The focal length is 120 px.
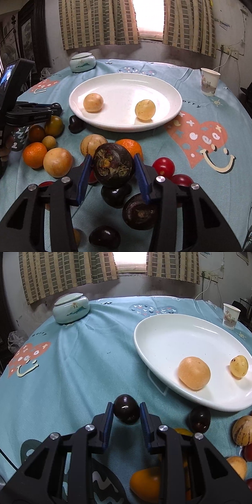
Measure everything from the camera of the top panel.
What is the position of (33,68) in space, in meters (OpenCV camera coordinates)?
(-1.249, -0.811, 1.142)

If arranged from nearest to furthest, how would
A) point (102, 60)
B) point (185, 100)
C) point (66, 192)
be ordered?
point (66, 192)
point (185, 100)
point (102, 60)

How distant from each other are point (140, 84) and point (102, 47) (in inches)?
39.77

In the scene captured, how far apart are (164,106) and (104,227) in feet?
0.83

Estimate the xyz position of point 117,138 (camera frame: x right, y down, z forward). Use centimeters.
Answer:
(-1.5, 2.0, 20.0)

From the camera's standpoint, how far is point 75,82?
1.301 feet

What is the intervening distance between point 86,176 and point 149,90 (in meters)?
0.29

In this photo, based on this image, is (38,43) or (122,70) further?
(38,43)

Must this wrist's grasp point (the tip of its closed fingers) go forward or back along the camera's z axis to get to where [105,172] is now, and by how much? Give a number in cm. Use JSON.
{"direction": "back", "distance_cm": 2.7}

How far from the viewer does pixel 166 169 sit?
0.428 feet

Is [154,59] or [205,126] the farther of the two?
[154,59]

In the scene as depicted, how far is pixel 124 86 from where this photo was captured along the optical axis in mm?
341

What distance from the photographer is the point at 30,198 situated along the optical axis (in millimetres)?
44

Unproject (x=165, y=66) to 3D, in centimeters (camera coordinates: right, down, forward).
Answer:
(20.2, -29.6, 52.1)

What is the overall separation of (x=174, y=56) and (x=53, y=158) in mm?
1145

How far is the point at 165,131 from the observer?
212 millimetres

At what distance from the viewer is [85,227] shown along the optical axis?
0.310 ft

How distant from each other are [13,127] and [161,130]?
0.25 metres

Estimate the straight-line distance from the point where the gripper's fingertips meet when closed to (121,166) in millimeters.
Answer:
28

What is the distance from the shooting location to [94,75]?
1.463 feet

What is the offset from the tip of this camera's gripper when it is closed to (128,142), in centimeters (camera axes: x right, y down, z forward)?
(1.5, -1.7, 1.7)

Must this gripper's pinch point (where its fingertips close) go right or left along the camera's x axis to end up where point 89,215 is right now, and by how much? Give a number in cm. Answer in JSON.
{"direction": "left", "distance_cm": 2.8}

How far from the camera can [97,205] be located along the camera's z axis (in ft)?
0.39

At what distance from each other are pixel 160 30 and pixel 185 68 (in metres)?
0.63

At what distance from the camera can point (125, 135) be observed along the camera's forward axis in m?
0.20

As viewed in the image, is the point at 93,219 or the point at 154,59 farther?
the point at 154,59

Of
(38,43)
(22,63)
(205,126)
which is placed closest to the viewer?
(22,63)
